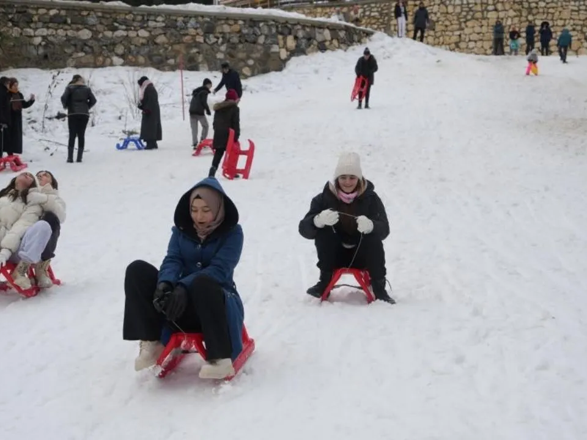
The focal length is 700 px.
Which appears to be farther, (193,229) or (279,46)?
(279,46)

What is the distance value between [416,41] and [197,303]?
23235 millimetres

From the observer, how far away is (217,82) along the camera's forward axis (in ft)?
65.6

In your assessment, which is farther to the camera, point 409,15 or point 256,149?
point 409,15

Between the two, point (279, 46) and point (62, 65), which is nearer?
point (62, 65)

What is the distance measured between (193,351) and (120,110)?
532 inches

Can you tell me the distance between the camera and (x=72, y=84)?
12.3 m

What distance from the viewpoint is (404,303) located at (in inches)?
211

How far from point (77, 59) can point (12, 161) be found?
8.22 metres

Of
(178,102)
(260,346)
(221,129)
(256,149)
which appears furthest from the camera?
(178,102)

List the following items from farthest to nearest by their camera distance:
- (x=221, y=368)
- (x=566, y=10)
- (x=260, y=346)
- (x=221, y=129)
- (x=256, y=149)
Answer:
(x=566, y=10), (x=256, y=149), (x=221, y=129), (x=260, y=346), (x=221, y=368)

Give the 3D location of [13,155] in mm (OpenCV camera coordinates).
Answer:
(-4796, -1104, 11833)

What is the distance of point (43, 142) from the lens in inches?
548

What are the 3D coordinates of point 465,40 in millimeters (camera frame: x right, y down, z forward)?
(7078, -7413, 29244)

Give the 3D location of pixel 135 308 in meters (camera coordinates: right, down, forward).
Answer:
(-0.84, 0.48, 3.72)

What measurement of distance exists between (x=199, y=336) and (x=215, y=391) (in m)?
0.30

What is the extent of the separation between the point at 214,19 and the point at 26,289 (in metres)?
17.2

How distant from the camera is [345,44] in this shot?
23.9 meters

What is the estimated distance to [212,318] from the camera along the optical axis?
12.0 ft

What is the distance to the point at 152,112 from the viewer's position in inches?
528

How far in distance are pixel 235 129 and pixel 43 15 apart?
10282 mm

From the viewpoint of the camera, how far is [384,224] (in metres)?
5.09

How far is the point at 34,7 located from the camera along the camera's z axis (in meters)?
18.6
